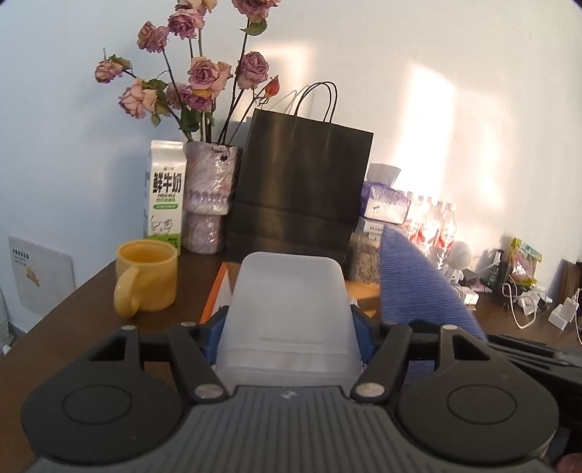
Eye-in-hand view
<question>Quick one: depth of the spot at pixel x=480, y=253 (cm)?</question>
<answer>Its depth is about 72.9 centimetres.</answer>
<question>From the spot at pixel x=204, y=190, how far is the spot at pixel x=335, y=243 (cm)?</question>
<answer>Roughly 29.6 centimetres in a straight line.</answer>
<question>Now find how far the spot at pixel x=273, y=120 is from the spot at pixel x=377, y=119. Report lengths in cm.</question>
<answer>Somewhere around 27.4 centimetres.</answer>
<question>Roughly how far is the spot at pixel x=66, y=271 from the spot at pixel x=177, y=318 in the actual scene (cm)?</question>
<answer>Somewhere around 70.7 centimetres.</answer>
<question>is the camera less than 40 centimetres away from the spot at pixel x=335, y=243
(yes/no)</question>
<answer>no</answer>
<question>Along the viewing direction, how far away is the spot at pixel x=377, y=119 (cm)?</question>
<answer>Roughly 62.1 centimetres.</answer>
